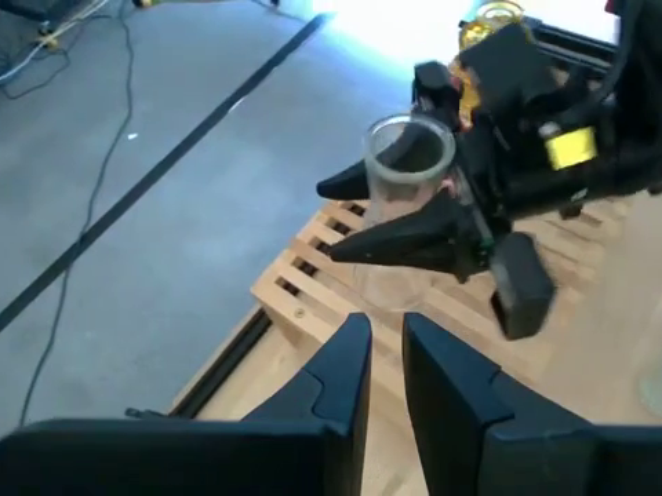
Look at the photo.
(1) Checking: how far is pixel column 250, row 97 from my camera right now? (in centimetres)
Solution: 209.8
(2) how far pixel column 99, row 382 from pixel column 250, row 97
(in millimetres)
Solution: 1361
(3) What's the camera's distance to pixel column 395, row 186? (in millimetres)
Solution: 261
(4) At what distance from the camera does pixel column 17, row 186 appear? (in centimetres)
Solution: 201.6
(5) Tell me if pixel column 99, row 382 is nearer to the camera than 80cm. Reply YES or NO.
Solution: NO.
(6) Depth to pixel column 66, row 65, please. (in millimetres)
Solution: 2433
